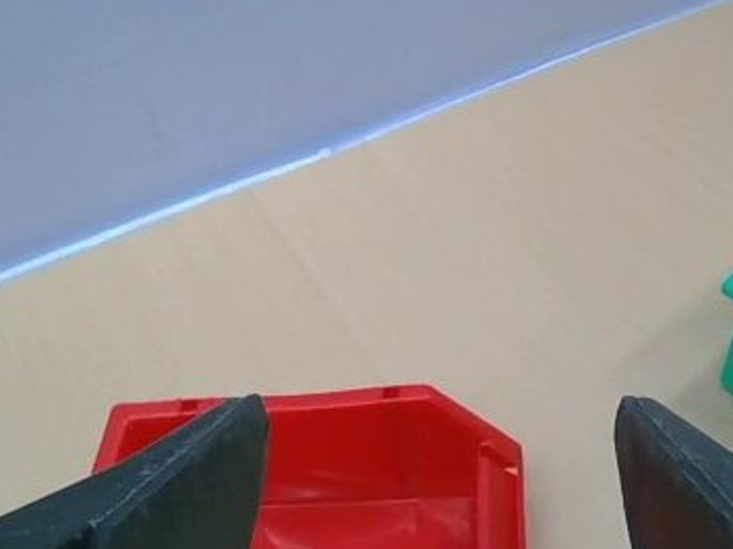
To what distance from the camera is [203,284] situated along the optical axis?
1.726 ft

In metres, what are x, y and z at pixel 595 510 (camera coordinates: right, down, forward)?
(0.110, 0.114, 0.374)

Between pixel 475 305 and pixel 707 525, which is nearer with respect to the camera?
pixel 707 525

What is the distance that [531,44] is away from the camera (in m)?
0.643

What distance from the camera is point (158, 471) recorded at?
10.7 cm

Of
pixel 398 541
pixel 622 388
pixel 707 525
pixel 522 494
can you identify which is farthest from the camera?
pixel 622 388

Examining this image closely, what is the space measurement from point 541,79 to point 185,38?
0.910ft

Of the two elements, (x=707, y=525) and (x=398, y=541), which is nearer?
(x=707, y=525)

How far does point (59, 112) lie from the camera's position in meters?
0.513

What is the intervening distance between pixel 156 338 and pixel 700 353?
12.47 inches

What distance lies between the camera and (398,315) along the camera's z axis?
0.484m

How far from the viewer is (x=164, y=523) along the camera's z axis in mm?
103

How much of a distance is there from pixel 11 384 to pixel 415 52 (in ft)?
1.137

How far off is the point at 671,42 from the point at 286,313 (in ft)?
1.331

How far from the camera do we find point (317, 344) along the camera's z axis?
1.563 ft

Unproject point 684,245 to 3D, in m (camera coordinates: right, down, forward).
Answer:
(0.200, -0.019, 0.491)

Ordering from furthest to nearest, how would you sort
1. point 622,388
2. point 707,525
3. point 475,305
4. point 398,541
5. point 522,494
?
1. point 475,305
2. point 622,388
3. point 398,541
4. point 522,494
5. point 707,525

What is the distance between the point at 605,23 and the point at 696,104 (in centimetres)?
11.8

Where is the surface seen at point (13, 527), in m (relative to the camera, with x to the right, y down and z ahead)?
(-0.038, 0.028, 0.092)

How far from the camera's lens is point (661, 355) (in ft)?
1.425

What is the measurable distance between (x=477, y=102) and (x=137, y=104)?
0.249m

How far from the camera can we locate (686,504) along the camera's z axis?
0.096 metres

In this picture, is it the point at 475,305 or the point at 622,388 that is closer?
the point at 622,388
